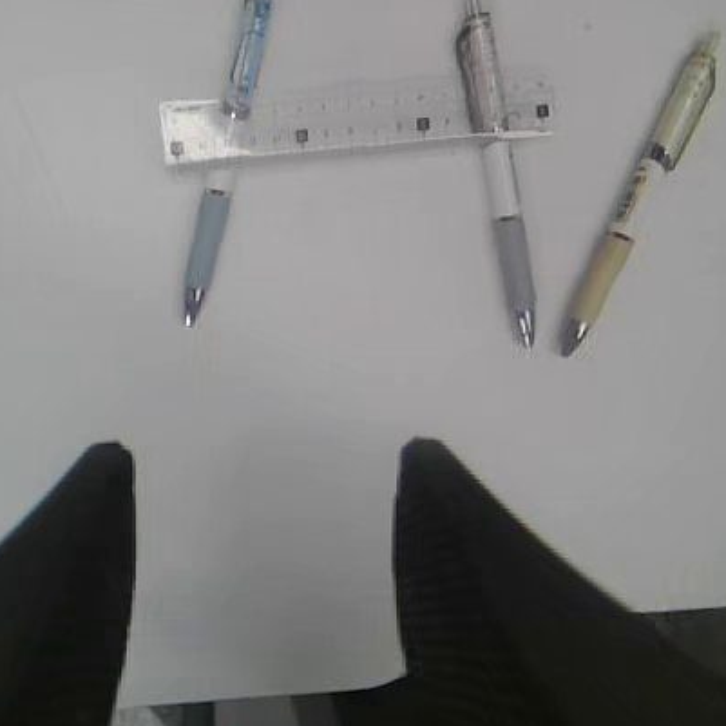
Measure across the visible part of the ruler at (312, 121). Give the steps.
True size ≈ 16.1 cm
Endpoints: (163, 134), (553, 101)
Apparent size = √((553 - 163)² + (134 - 101)²) = 391 px
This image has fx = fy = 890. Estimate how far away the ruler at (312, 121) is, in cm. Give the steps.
Depth = focal length × true size / apparent size = 890 × 16.1 / 391 = 36.6 cm
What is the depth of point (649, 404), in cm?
38.3
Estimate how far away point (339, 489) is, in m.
0.371
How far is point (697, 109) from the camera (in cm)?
37.3
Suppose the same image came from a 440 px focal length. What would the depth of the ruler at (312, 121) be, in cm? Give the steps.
Depth = focal length × true size / apparent size = 440 × 16.1 / 391 = 18.1 cm
